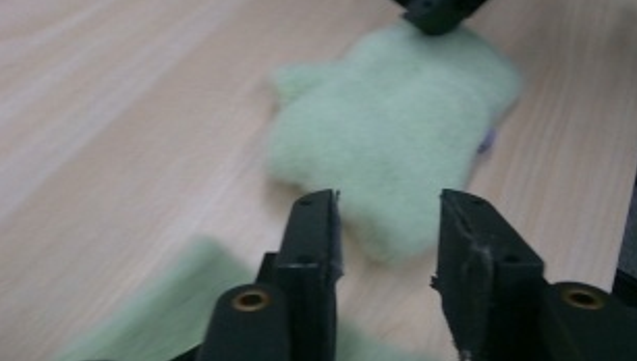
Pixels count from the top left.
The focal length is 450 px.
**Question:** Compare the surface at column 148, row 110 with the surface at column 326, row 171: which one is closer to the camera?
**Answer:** surface at column 326, row 171

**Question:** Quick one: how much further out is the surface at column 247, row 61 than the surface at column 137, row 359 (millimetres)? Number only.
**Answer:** 63

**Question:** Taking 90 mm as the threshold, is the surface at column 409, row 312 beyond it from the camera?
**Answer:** yes

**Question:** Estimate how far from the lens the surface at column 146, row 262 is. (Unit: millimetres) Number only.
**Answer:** 144

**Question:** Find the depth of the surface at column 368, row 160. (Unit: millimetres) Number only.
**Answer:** 150

